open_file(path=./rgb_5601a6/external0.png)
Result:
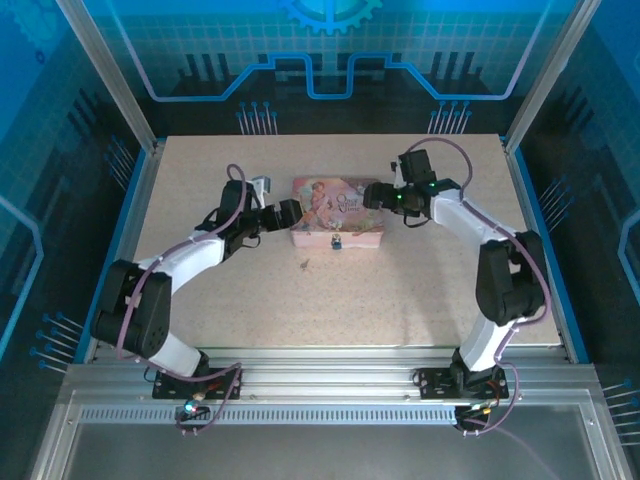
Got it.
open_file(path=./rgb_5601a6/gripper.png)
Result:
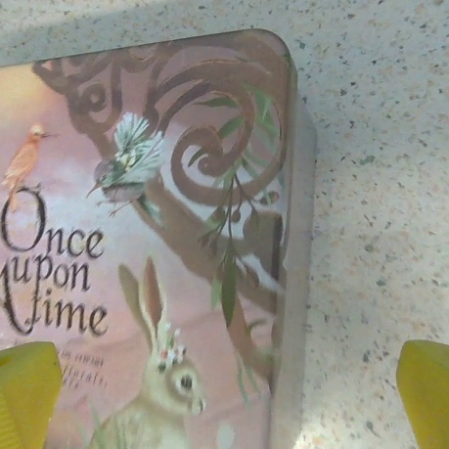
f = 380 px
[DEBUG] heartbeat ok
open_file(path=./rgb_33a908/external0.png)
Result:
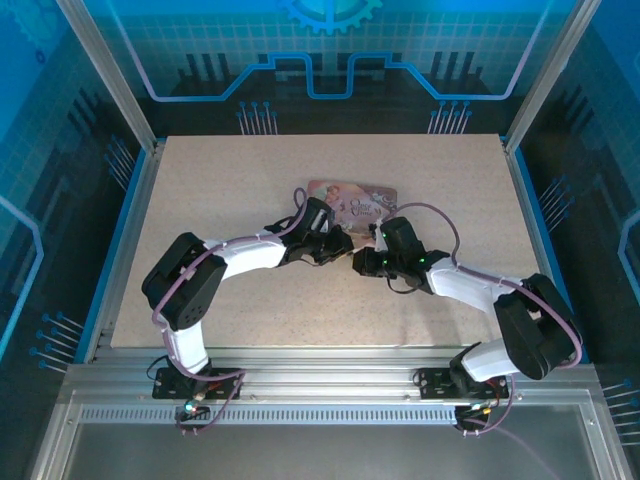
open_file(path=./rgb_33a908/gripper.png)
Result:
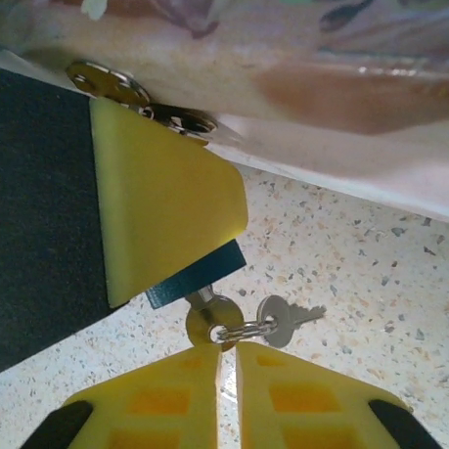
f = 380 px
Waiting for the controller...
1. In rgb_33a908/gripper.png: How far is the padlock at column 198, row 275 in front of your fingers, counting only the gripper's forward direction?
About 0.7cm, forward only.
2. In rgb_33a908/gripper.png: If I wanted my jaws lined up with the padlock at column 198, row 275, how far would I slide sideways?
0.7cm to the left, more or less.
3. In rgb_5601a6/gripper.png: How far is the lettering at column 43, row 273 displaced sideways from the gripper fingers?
7.3cm to the left, approximately.
